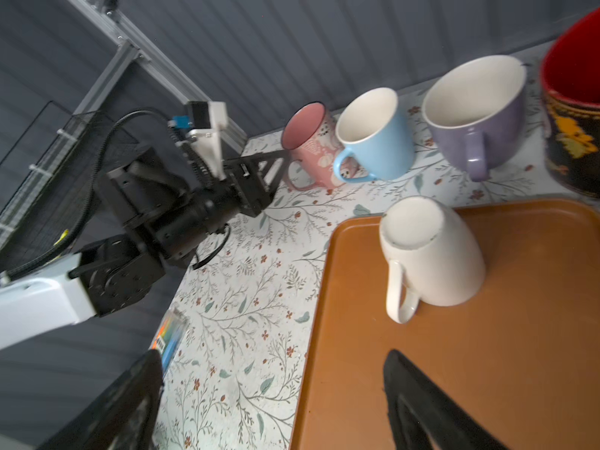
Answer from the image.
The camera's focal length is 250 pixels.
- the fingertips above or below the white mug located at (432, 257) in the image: Below.
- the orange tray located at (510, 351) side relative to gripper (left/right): Right.
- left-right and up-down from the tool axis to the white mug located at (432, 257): 13.5cm to the right; 3.4cm down.
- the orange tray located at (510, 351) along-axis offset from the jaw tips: 8.4cm.
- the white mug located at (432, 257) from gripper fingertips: 17.8cm.
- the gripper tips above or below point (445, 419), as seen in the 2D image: Above.
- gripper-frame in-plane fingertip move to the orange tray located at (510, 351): 21.0cm to the right; 10.8cm down.
